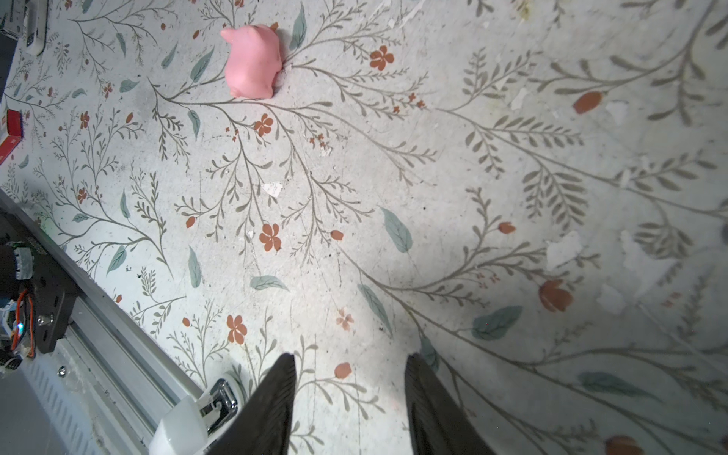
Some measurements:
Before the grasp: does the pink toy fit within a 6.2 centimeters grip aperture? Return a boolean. true
